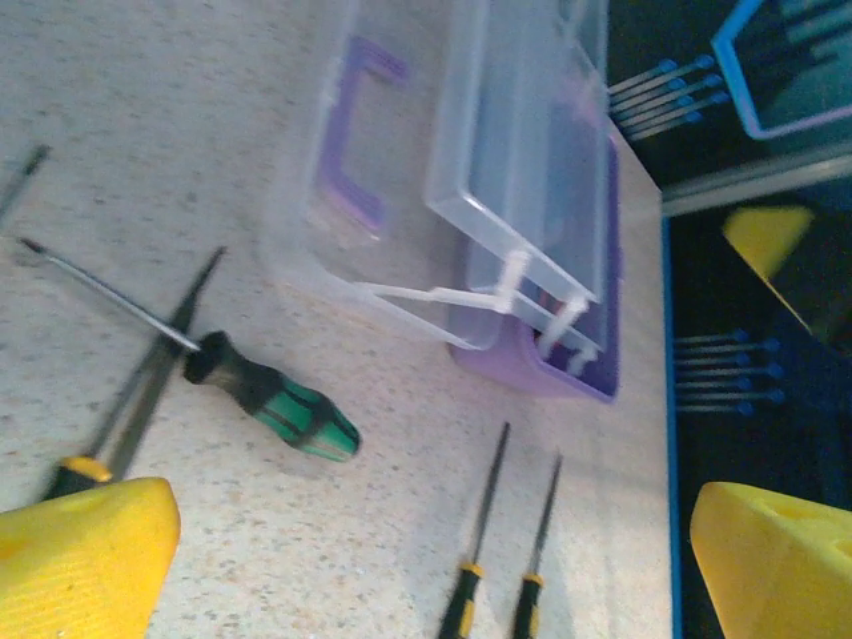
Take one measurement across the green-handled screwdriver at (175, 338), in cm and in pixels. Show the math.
Actual size ≈ 17.0 cm
Endpoints: (25, 245), (357, 451)
Size in pixels = √((357 - 25)² + (451 - 245)²) = 391 px
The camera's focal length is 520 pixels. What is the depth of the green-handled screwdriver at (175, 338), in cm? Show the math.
Distance from the camera = focal length · actual size / size in pixels = 520 · 17.0 / 391 = 22.6 cm
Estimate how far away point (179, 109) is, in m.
0.248
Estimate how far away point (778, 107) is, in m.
0.705
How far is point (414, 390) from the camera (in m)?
0.350
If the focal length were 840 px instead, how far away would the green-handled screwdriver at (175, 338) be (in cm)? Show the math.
Distance from the camera = focal length · actual size / size in pixels = 840 · 17.0 / 391 = 36.5 cm
